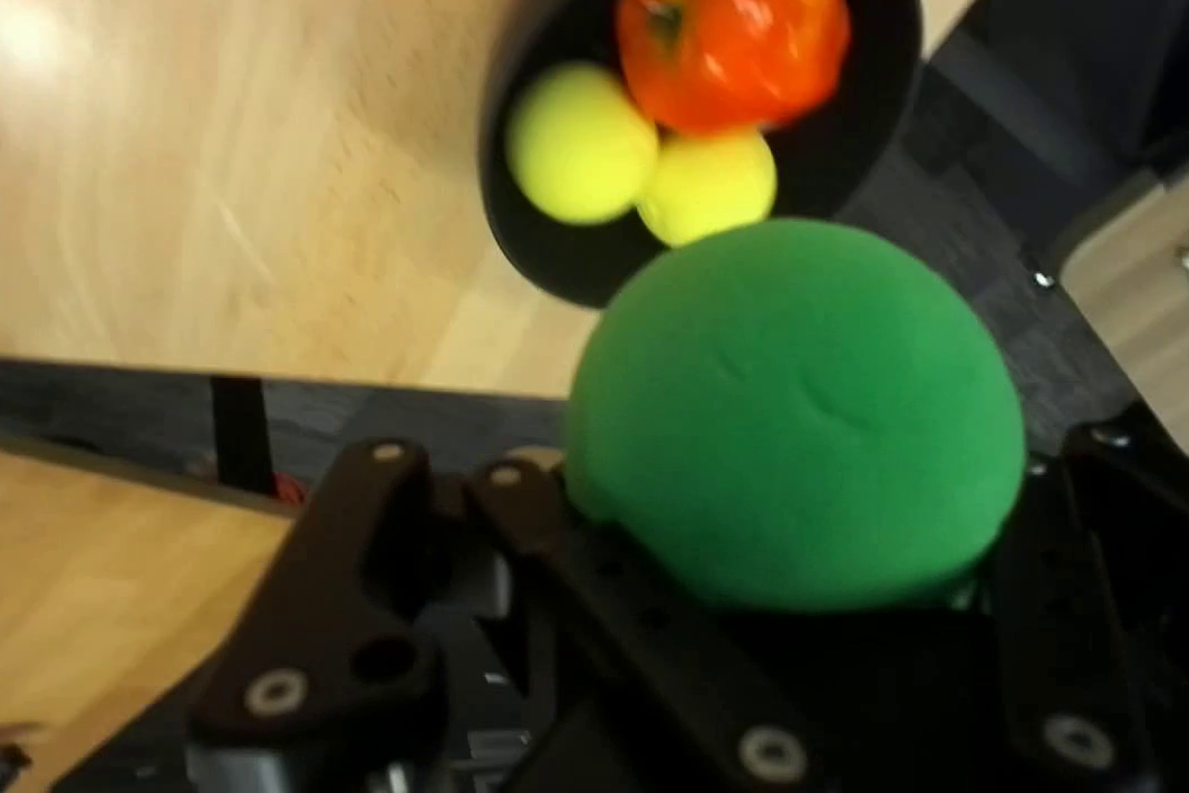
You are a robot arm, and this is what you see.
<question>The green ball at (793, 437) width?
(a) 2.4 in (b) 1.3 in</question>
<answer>a</answer>
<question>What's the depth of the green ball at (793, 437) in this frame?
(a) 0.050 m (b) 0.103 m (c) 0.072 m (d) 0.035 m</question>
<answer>b</answer>
